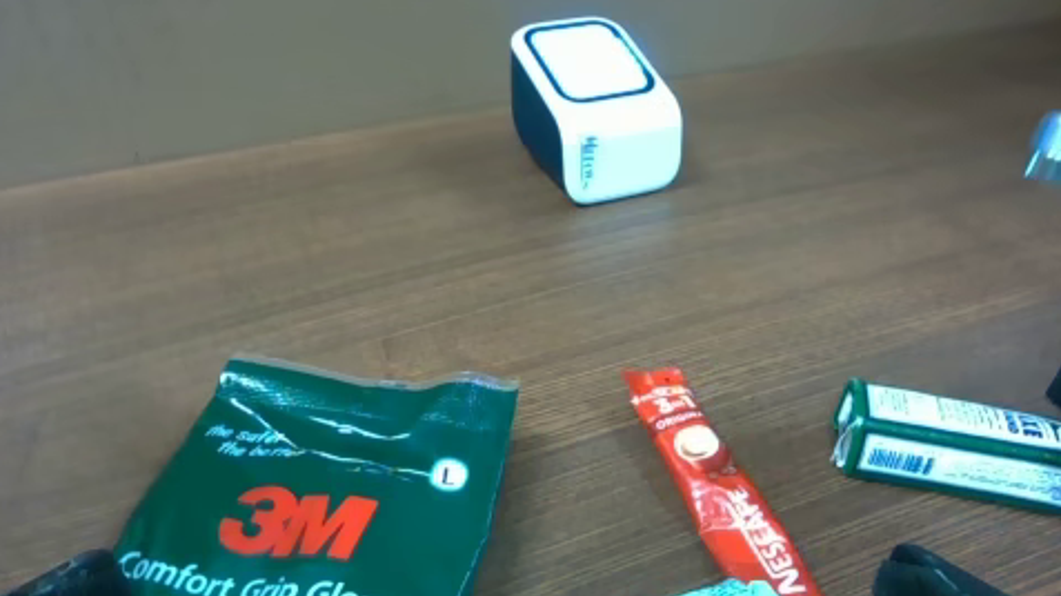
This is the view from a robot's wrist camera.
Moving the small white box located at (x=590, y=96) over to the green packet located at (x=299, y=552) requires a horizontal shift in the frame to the left.
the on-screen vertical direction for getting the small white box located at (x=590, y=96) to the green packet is down
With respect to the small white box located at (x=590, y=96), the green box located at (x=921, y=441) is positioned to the right in the frame.
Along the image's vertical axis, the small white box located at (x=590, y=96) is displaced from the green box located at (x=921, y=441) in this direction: up.
